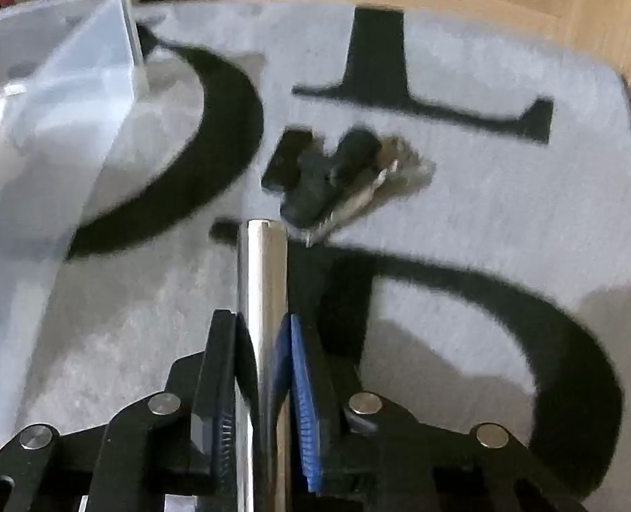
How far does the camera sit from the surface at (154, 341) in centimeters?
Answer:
14.3
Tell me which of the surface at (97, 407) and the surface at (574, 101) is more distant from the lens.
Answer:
surface at (574, 101)
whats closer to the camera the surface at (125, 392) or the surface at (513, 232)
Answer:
surface at (125, 392)
